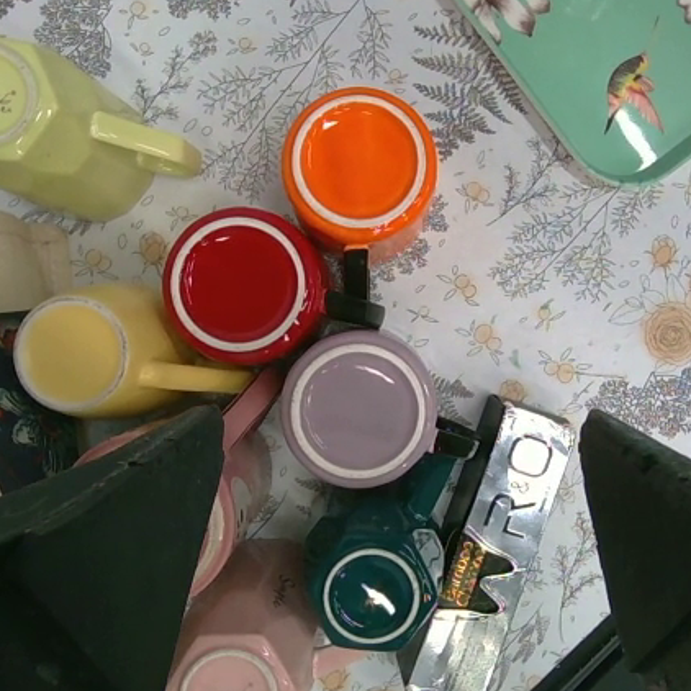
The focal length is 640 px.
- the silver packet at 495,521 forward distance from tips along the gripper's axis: 0.082 meters
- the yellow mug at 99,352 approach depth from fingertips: 0.112 meters
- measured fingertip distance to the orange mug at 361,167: 0.216 meters
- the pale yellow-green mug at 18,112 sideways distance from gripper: Left: 0.183 meters
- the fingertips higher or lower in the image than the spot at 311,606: Higher
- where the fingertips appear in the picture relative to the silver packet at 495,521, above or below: Above
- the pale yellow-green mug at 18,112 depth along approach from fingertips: 0.193 meters
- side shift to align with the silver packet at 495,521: Right: 0.055 meters
